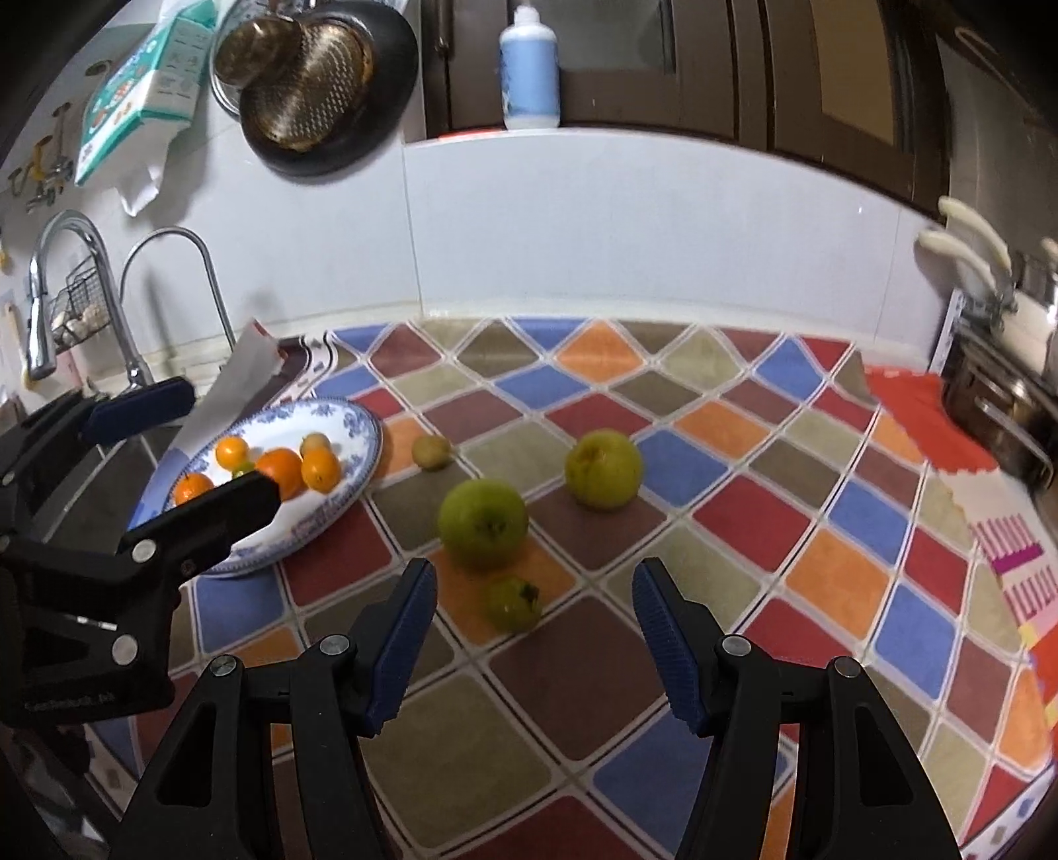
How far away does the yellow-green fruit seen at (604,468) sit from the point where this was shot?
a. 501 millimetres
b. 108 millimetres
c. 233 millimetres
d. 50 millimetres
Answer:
c
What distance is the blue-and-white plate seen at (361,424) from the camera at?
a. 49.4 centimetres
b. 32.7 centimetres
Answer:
b
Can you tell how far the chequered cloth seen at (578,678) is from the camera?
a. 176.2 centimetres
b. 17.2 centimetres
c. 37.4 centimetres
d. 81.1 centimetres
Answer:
b
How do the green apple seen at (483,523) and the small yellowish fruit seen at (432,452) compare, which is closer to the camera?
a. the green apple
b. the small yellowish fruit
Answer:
a
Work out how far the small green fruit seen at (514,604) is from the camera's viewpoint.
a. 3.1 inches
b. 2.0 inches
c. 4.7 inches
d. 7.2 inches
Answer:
d
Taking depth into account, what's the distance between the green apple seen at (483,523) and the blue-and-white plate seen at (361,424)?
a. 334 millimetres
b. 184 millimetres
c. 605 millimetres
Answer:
b
